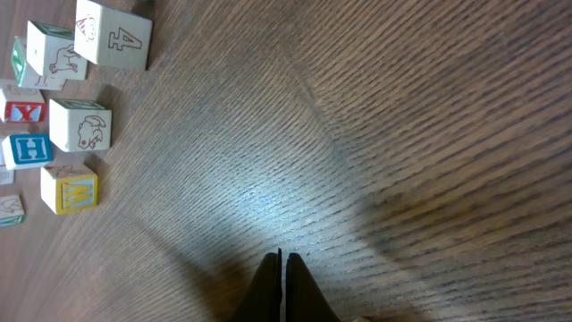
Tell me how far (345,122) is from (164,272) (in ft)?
0.524

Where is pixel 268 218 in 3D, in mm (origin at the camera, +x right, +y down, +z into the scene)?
(-7, 27, 135)

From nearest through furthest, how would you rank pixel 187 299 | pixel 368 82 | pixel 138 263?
pixel 368 82
pixel 187 299
pixel 138 263

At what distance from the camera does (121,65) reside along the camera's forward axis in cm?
16.8

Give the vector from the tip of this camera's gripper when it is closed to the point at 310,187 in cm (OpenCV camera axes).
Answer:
(1.1, -2.4, 2.5)

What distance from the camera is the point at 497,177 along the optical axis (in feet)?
0.274

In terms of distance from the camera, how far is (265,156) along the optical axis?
0.132 m

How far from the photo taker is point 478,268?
8.8 centimetres

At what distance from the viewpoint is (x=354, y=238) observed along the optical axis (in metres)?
0.111

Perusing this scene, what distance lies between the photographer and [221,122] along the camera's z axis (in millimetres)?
147

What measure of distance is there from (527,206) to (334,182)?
5.9cm

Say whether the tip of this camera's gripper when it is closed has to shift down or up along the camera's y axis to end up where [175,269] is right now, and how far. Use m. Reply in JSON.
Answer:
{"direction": "down", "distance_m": 0.035}

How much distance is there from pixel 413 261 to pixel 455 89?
58 millimetres

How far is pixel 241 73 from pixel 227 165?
0.046m

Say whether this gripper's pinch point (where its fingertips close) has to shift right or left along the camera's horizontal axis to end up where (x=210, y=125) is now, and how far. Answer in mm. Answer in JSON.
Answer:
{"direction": "left", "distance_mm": 38}

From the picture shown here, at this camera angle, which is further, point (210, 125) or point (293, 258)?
point (210, 125)

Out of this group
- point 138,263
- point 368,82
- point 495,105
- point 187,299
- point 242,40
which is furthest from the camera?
point 138,263

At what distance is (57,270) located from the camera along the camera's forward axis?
32.1 centimetres

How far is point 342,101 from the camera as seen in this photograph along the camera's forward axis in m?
0.108

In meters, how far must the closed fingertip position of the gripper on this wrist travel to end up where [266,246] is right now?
0.043

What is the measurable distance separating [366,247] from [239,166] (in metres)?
0.070

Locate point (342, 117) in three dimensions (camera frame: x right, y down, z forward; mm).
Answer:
(22, -16, 109)

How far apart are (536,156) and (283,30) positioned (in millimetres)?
96

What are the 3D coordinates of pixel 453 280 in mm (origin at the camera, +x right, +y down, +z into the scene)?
(55, 39, 93)

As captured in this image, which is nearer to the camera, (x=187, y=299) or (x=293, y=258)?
(x=293, y=258)

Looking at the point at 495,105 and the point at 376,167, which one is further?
the point at 376,167

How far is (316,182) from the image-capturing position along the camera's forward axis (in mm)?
118
